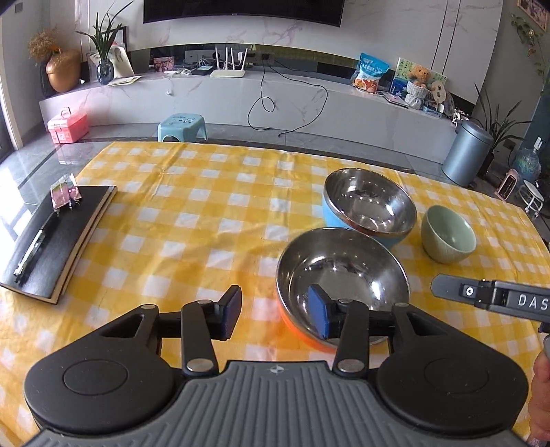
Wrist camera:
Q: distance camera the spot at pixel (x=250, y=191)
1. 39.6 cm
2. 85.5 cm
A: 1
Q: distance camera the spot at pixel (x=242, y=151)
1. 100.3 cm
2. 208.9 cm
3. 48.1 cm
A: 3
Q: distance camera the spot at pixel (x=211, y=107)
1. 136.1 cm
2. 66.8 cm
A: 1
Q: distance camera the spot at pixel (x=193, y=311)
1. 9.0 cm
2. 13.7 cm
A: 1
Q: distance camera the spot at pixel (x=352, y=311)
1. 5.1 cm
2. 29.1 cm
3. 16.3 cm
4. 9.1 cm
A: 4
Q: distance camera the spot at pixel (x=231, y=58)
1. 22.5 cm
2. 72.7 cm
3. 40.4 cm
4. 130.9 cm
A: 4
